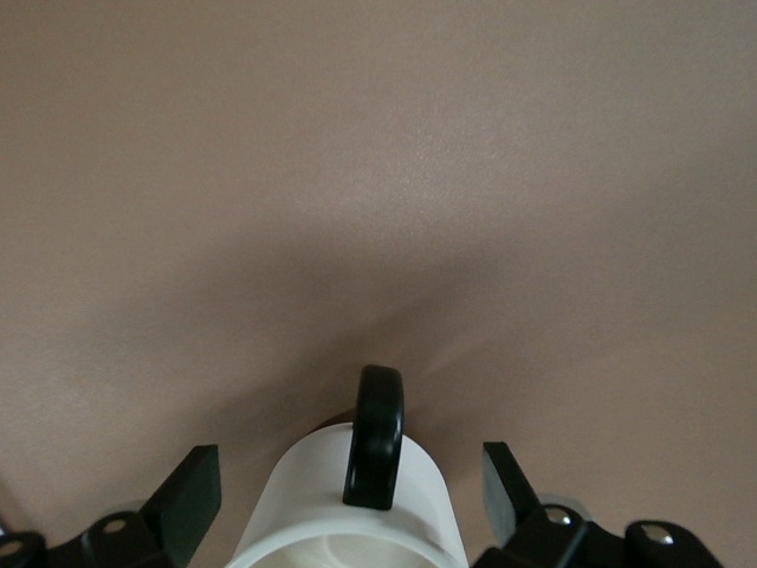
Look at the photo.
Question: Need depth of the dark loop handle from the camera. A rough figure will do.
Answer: roughly 15 centimeters

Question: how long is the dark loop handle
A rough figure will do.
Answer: roughly 5 centimeters

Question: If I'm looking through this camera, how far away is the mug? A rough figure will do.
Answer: roughly 15 centimeters

